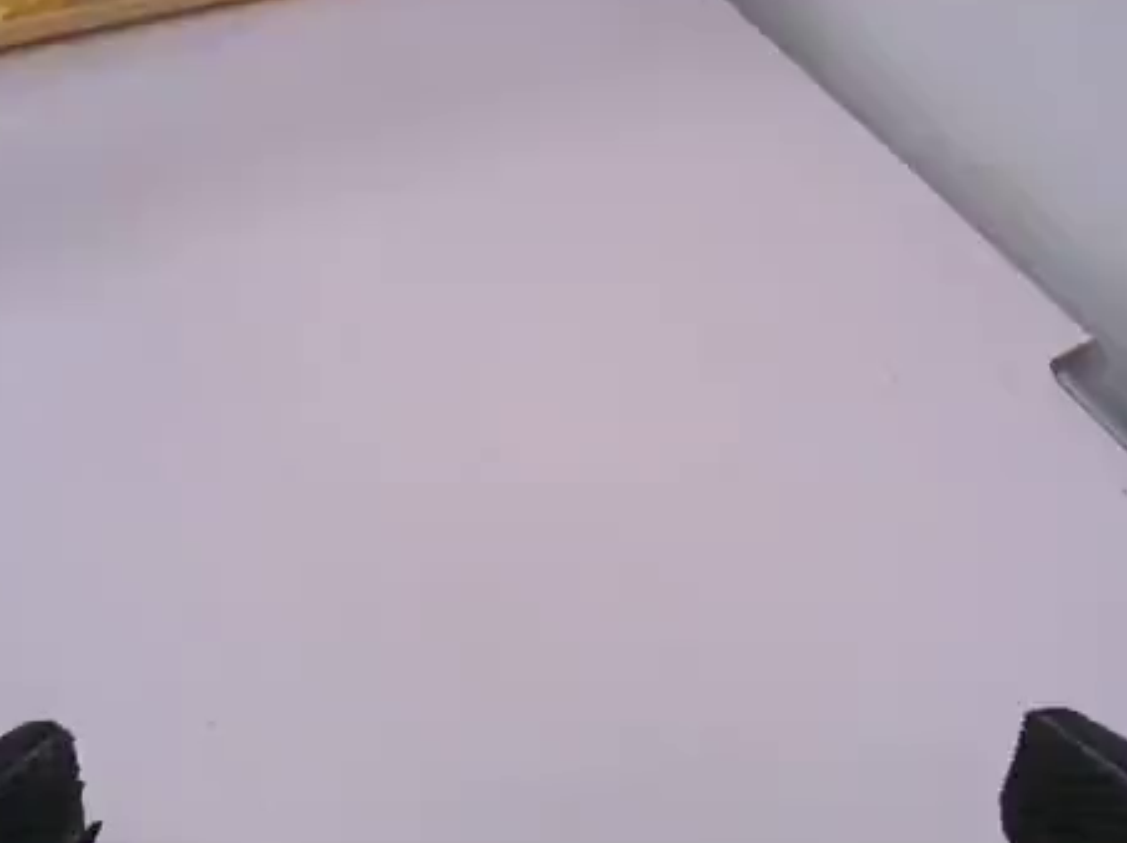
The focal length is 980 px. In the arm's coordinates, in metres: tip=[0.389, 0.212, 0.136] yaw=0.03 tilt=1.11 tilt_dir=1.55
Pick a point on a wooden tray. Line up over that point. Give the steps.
Wooden tray: at (118, 28)
Going straight down, the gripper lands: below the picture
Error right in the picture ~ -0.179 m
Error up in the picture ~ 0.375 m
Picture right, in the arm's axes = (cos(yaw), sin(yaw)) = (cos(0.03), sin(0.03)) = (1.000, 0.030)
Picture up, in the arm's axes = (-sin(yaw), cos(yaw)) = (-0.030, 1.000)
Move = error right * picture right + error up * picture up = -0.179 * (1.000, 0.030) + 0.375 * (-0.030, 1.000) = (-0.190, 0.370) m
New position = tip + move = (0.389, 0.212) + (-0.190, 0.370) = (0.199, 0.582) m
Distance to move = sqrt((-0.190)**2 + 0.370**2) = 0.416 m
Lined up before the move (within 0.02 m)? 0.416 >= 0.02, so no
